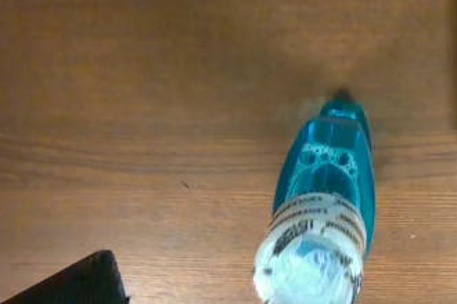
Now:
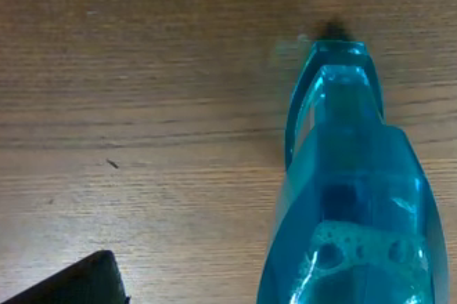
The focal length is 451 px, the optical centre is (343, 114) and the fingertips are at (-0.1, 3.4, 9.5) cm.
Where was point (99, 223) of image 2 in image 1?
[169, 231]
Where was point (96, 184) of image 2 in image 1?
[172, 200]
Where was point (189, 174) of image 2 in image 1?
[237, 195]
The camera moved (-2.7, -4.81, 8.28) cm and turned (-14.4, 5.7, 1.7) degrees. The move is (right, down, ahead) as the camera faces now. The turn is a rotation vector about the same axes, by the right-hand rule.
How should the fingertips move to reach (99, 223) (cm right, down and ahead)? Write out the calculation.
Same point in image 1: (169, 231)
Lens distortion: small
Corrected for the turn = (169, 231) rotated by (14.4, -5.7, -1.7) degrees = (124, 123)
Disparity in y = 123 − 223 = -100 px
Pixels from centre = 123 − 114 = 9 px
Depth = (focal length × move down − pixels from centre × move ahead) ÷ disparity = (451 × (-4.81) − 9 × 8.28) ÷ (-100) = (-2169.31 − 74.52) ÷ (-100) = -2243.83 ÷ (-100) = 22.4 cm
Right of the camera ≈ -12.3 cm
Down from the camera ≈ 5.5 cm
Offset = (right, down, depth) − fingertips = (-12.3, 5.5, 22.4) − (-0.1, 3.4, 9.5) = (-12.2, 2.1, 12.9) cm
Between the fingers? no
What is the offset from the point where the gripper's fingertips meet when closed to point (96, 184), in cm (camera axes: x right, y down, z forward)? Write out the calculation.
Same point in image 1: (172, 200)
Lens distortion: small
Corrected for the turn = (172, 200) rotated by (14.4, -5.7, -1.7) degrees = (123, 93)
Disparity in y = 93 − 184 = -91 px
Pixels from centre = 93 − 114 = -21 px
Depth = (focal length × move down − pixels from centre × move ahead) ÷ disparity = (451 × (-4.81) − (-21) × 8.28) ÷ (-91) = (-2169.31 − (-173.88)) ÷ (-91) = -1995.43 ÷ (-91) = 21.9 cm
Right of the camera ≈ -12.1 cm
Down from the camera ≈ 3.5 cm
Offset = (right, down, depth) − fingertips = (-12.1, 3.5, 21.9) − (-0.1, 3.4, 9.5) = (-12.0, 0.1, 12.4) cm
Between the fingers? no
